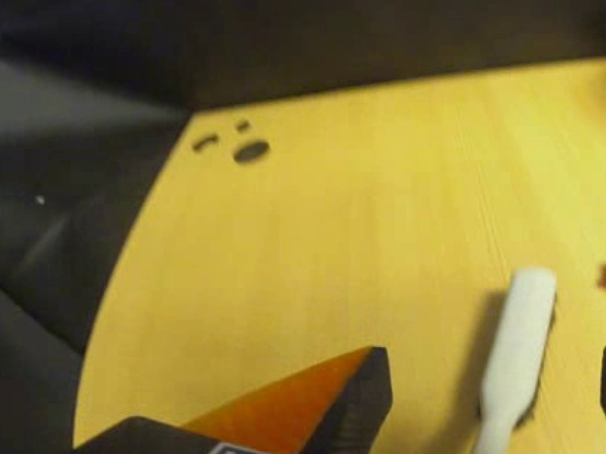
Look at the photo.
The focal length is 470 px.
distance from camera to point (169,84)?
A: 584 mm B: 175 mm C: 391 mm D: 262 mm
A: 584 mm
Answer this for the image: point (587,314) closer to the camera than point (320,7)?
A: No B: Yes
B: Yes
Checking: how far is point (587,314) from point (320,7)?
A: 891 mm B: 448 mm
B: 448 mm
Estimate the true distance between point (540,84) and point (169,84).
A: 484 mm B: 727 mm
A: 484 mm
